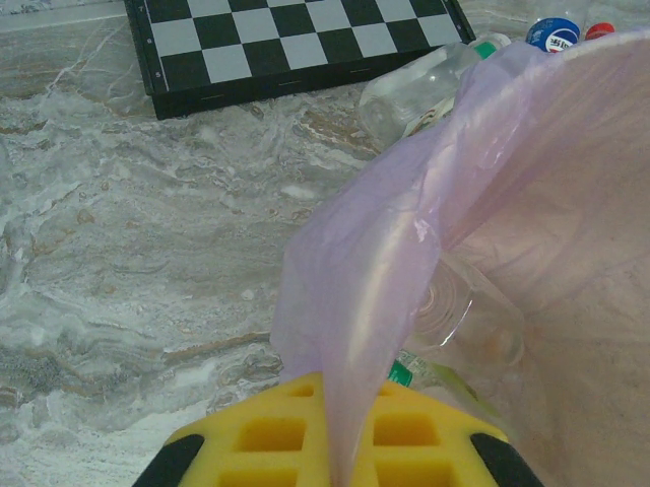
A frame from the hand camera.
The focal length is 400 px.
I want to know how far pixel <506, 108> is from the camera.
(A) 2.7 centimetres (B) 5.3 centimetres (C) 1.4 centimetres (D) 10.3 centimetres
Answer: (D)
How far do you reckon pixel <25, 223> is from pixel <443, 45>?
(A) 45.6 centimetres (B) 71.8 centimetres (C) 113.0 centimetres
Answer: (A)
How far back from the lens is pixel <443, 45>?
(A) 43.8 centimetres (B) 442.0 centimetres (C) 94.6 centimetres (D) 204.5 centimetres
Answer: (A)
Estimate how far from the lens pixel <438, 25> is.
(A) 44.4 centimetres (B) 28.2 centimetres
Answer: (A)
